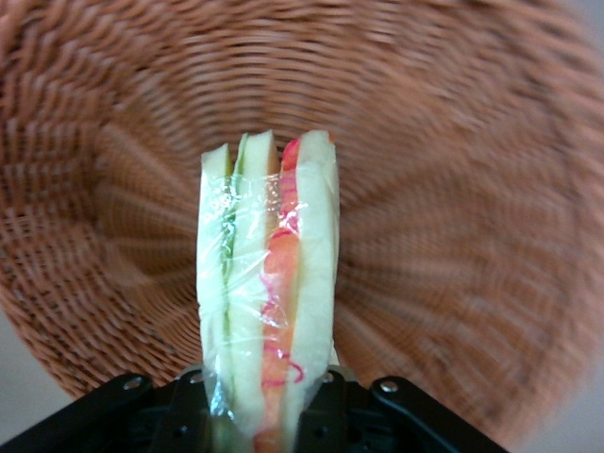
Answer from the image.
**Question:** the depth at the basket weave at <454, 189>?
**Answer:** 0.18 meters

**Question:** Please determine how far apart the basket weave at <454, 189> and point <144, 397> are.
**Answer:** 0.16 meters

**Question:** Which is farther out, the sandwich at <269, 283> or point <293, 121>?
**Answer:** point <293, 121>

